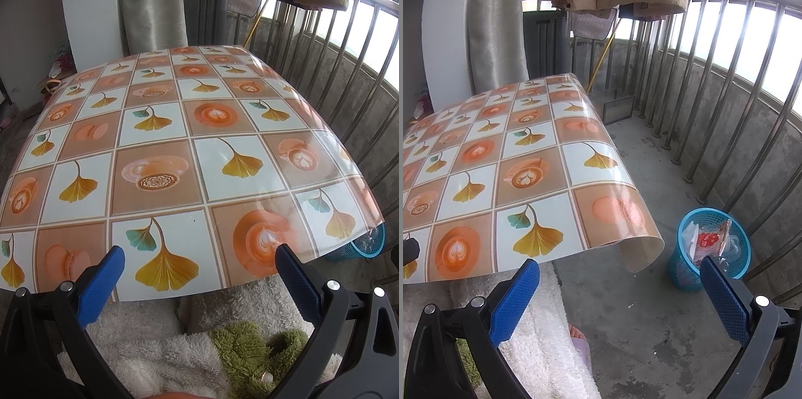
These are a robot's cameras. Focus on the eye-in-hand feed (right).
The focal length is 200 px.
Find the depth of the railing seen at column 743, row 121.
I'd say 644 mm.
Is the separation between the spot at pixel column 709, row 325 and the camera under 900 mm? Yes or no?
yes
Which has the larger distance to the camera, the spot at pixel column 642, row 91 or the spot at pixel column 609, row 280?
The spot at pixel column 642, row 91 is the farther one.
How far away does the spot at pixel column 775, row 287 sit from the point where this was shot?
About 557 mm.
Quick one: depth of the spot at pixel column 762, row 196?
It's 635 mm away.
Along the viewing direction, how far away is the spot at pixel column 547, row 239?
It's about 192 mm away.
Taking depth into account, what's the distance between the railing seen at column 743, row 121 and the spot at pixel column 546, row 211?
About 862 mm, straight-line.
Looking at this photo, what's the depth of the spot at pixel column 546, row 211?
Depth: 216 mm.
